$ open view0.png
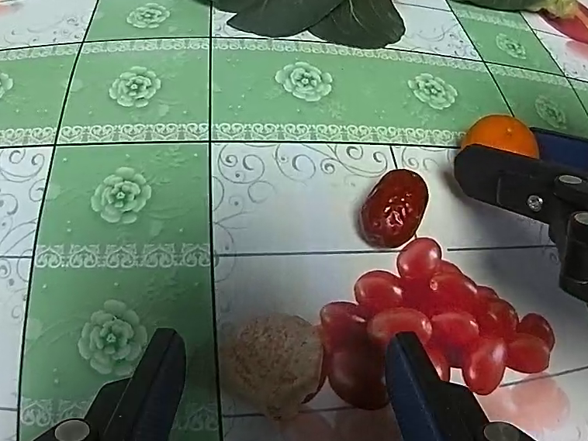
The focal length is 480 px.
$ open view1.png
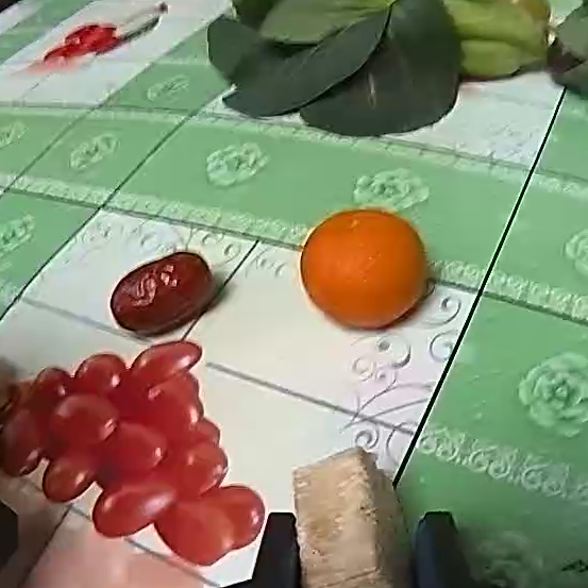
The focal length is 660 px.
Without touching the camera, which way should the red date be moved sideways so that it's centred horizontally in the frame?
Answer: Right.
